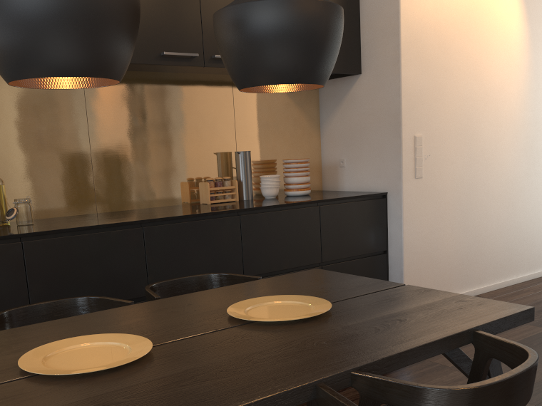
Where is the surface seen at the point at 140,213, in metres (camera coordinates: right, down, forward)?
(-0.78, 0.07, 3.83)

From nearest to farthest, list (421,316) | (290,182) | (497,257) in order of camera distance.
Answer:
1. (421,316)
2. (290,182)
3. (497,257)

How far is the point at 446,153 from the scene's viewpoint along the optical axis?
4686mm

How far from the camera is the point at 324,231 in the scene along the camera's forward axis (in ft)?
13.8

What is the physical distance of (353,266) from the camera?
14.3ft

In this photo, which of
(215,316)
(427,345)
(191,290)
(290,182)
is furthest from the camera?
(290,182)

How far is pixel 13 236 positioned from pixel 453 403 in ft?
7.66

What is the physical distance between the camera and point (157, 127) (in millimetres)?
4228

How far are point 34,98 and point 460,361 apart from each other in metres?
2.91

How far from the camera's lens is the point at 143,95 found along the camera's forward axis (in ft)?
13.7

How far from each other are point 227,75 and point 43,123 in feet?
4.38

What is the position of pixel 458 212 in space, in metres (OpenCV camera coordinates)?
(1.43, 0.07, 4.81)

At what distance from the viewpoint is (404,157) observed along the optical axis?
4.42 metres

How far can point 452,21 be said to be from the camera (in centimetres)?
465

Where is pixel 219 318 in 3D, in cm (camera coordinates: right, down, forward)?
(-17, 38, 207)

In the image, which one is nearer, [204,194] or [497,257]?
[204,194]

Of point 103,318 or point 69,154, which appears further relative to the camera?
point 69,154

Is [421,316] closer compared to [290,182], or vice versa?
[421,316]

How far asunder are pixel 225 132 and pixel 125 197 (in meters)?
0.88

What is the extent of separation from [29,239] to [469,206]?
3253mm

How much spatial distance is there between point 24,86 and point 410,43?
126 inches

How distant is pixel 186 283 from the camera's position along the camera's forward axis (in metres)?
2.87

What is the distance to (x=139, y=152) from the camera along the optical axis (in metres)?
4.16
